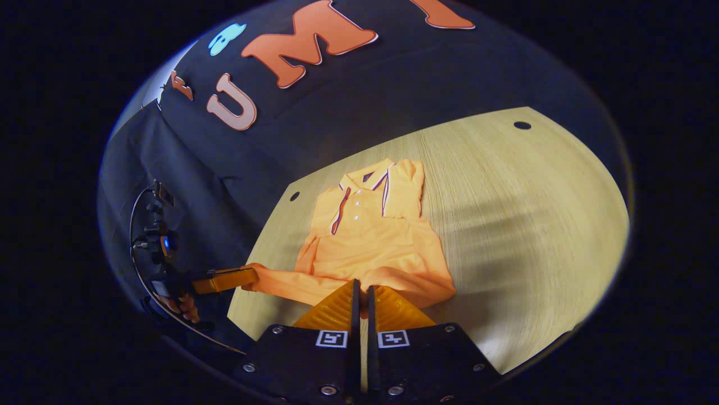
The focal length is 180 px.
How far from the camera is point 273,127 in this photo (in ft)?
1.844

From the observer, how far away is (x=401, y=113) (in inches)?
18.66

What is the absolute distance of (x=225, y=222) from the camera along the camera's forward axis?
2.481ft

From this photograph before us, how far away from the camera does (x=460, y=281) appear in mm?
183

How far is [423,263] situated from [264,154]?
78.1 cm

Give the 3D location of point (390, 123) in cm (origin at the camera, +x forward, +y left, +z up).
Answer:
(51.5, -9.5, 30.5)

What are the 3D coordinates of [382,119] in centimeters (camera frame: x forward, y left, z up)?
(50.6, -6.9, 31.6)

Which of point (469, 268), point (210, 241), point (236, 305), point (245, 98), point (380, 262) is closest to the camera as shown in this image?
point (469, 268)

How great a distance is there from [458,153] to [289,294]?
44.5 centimetres

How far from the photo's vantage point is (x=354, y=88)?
416mm

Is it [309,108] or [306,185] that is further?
[306,185]

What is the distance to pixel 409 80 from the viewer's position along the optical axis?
0.366 metres

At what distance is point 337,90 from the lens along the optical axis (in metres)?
0.424

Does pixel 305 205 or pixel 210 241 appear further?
pixel 210 241

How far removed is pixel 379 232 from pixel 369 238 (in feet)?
0.069

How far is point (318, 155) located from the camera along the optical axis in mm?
677

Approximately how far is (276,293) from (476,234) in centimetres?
29.4

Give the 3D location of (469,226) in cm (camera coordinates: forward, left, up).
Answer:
(22.8, -15.9, -3.1)

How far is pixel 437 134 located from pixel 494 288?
0.476 metres

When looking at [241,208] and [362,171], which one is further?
[241,208]

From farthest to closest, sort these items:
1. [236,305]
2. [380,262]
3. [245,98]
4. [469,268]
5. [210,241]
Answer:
[210,241] > [245,98] > [236,305] > [380,262] > [469,268]

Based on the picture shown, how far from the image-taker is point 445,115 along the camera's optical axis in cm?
44.6

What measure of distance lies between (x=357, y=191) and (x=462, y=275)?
0.325 m
